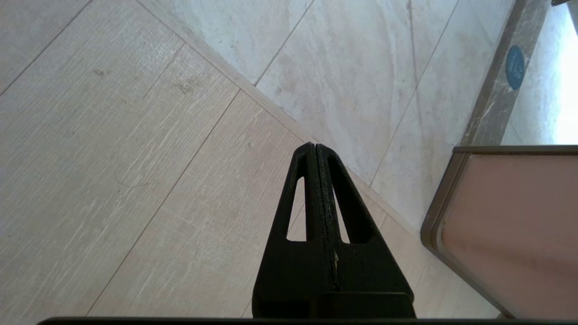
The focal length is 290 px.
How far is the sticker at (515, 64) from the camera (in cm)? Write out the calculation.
Real size ~ 9.7 cm
Endpoints: (515, 45), (515, 90)
Apparent size = 90 - 45 = 45 px
Depth = focal length * real size / apparent size = 290 * 9.7 / 45 = 62.5 cm
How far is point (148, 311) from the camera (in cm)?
32.3
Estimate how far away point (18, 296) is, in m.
0.269
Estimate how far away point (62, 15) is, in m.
0.263
